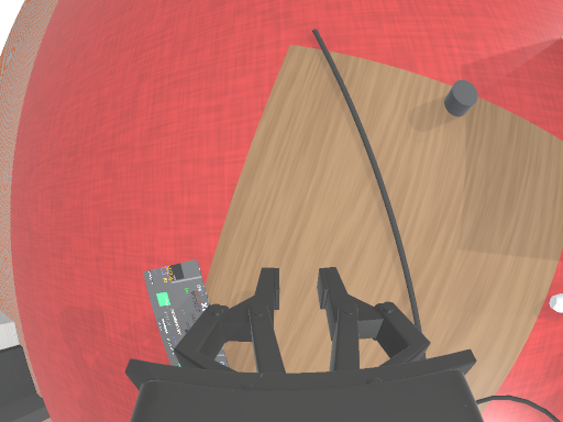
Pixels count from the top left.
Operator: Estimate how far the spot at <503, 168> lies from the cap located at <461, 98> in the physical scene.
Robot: 50 millimeters
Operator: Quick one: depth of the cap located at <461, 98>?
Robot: 119 millimeters
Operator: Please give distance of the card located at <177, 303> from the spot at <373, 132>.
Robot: 172 millimeters
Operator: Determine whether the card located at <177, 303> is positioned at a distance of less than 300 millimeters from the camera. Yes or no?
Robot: Yes
